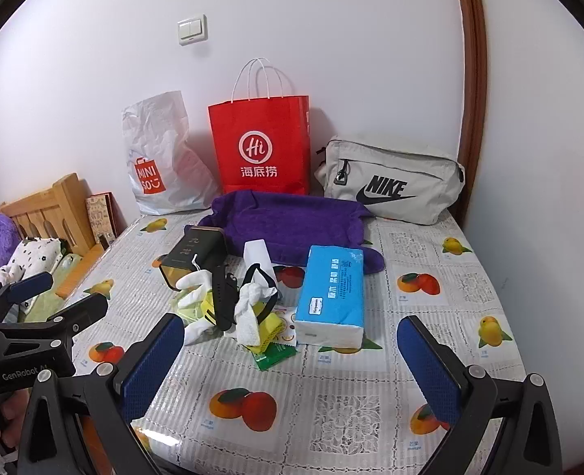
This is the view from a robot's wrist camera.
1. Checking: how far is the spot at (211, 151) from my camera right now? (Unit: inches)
Around 28.2 in.
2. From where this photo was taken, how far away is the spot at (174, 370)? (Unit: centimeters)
Around 28.7 cm.
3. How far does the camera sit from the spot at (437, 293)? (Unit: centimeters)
Around 37.8 cm.
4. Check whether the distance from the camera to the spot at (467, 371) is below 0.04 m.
No.
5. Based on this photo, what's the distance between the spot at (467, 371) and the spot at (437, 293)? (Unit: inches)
Around 14.7 in.
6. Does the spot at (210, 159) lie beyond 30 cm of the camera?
Yes.
